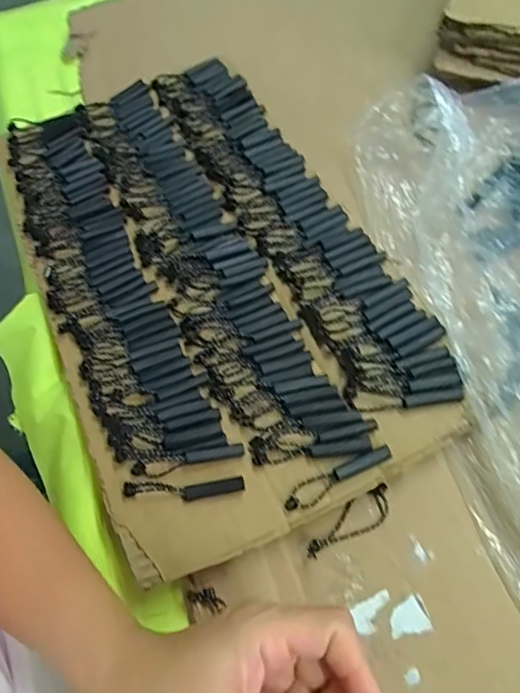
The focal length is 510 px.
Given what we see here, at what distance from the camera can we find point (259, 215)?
0.43 m

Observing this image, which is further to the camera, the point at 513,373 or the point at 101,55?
the point at 101,55

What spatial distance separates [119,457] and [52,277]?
16.3 centimetres

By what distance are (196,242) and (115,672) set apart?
0.30 m

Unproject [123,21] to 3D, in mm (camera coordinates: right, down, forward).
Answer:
(-155, -363, 563)

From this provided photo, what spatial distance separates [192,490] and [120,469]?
5.0cm

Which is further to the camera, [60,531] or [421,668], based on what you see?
[421,668]

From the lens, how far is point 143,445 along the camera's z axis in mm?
328

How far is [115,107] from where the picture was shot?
1.588 ft

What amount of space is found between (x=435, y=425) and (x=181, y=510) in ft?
0.55

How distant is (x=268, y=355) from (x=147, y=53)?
0.46 m

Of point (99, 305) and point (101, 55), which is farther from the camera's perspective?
point (101, 55)

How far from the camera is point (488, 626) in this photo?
300mm

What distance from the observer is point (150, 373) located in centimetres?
35.4

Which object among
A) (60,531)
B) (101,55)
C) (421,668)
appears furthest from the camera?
(101,55)

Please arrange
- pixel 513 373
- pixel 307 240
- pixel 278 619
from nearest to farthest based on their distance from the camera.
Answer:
1. pixel 278 619
2. pixel 513 373
3. pixel 307 240

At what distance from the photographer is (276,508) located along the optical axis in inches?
12.37

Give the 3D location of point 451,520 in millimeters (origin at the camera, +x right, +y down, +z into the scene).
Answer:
(114, 106, 327)

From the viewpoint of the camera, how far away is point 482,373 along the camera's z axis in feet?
1.14

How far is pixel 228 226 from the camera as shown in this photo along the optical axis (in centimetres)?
41.9

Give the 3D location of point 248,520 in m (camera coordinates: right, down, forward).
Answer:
(-0.009, 0.105, 0.310)

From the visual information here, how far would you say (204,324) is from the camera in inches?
14.81

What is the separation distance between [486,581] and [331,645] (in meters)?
0.14
